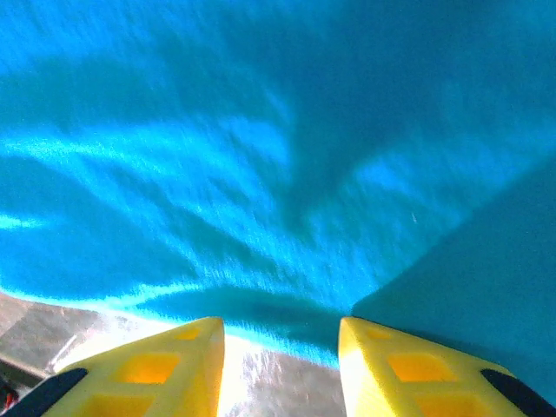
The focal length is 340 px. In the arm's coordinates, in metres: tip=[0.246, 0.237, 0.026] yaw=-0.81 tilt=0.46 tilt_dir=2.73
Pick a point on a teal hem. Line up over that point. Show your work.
Teal hem: at (252, 332)
Where the gripper would land: (293, 313)
Gap right in the image ≈ -0.013 m
Gap up in the image ≈ -0.014 m
Image right, in the arm's axes = (cos(yaw), sin(yaw)) = (cos(-0.81), sin(-0.81)) = (0.689, -0.724)
Image up, in the arm's axes = (-sin(yaw), cos(yaw)) = (0.724, 0.689)
Move = gap right × image right + gap up × image up = -0.013 × (0.689, -0.724) + (-0.014) × (0.724, 0.689) = (-0.019, 0.000) m
Goal = tip + move = (0.246, 0.237) + (-0.019, 0.000) = (0.227, 0.237) m
Distance to move = √((-0.019)² + 0.000²) = 0.019 m
Lined up to begin with (within 0.02 m)? 0.019 < 0.02, so yes
